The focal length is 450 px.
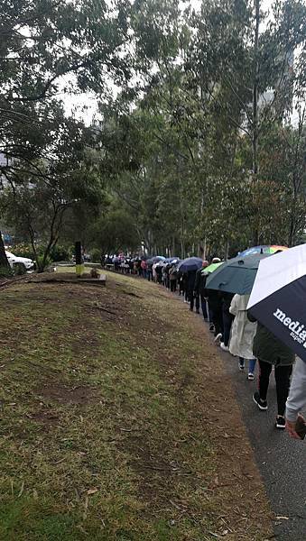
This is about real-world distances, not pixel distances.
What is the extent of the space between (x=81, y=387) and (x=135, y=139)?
989 centimetres

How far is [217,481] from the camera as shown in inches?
159

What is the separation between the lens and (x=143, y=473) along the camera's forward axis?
384 centimetres

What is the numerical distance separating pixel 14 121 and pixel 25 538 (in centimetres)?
1140

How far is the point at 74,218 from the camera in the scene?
23625 millimetres

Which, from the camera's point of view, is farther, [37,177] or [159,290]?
[159,290]

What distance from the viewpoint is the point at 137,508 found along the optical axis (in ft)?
10.9

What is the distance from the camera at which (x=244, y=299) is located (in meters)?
7.05

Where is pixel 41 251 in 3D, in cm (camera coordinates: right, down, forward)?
(-756, -131, 3042)

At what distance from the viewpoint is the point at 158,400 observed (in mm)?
5555

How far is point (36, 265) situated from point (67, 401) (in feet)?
67.9

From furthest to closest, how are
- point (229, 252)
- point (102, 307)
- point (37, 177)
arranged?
point (229, 252) > point (37, 177) > point (102, 307)

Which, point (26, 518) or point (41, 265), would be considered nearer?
point (26, 518)

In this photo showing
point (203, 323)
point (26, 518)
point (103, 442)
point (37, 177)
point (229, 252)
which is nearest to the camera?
point (26, 518)

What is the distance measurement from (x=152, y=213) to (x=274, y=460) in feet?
124

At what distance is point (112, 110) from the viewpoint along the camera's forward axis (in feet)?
42.7

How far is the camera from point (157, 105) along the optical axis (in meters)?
20.9

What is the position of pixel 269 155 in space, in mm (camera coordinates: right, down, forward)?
(4447, -4395, 17203)

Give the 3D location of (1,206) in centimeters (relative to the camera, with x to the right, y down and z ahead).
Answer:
(-675, -287, 2006)

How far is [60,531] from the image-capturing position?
9.46ft

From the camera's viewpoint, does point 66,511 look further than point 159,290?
No

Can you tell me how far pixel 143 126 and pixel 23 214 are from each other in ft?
26.4

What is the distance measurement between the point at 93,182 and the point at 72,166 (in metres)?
1.14
